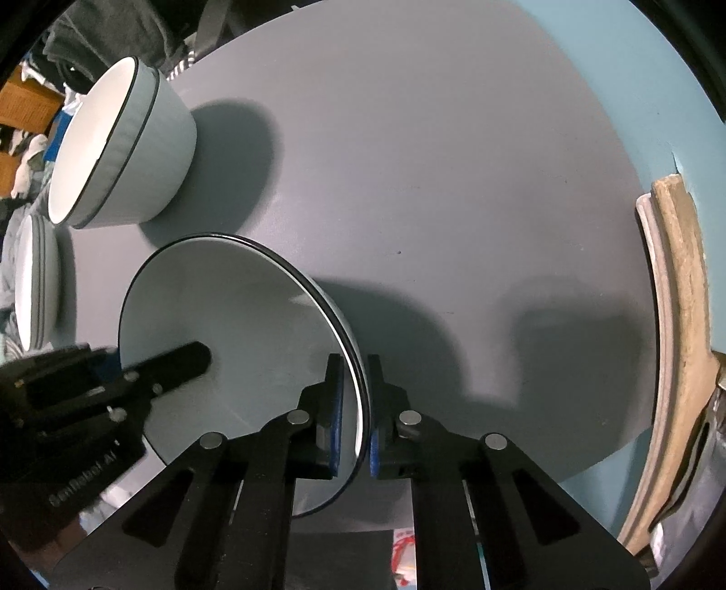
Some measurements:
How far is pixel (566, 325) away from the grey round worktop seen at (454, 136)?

It's about 113 millimetres.

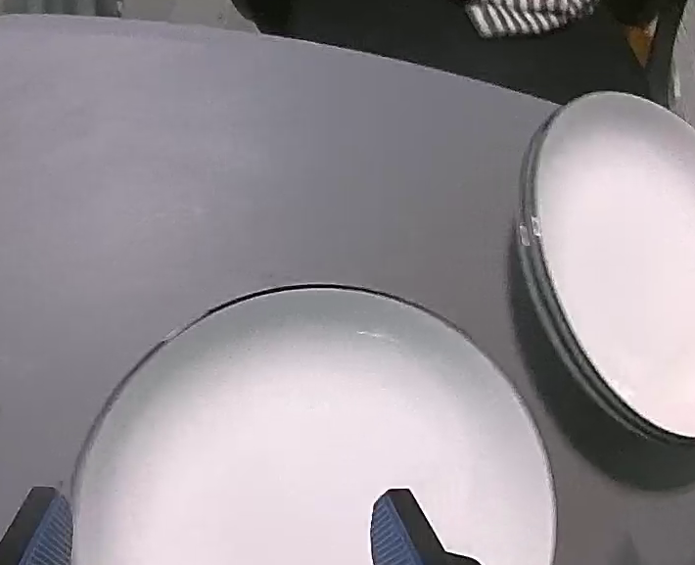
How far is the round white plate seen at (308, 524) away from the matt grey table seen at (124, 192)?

It's about 147 millimetres.

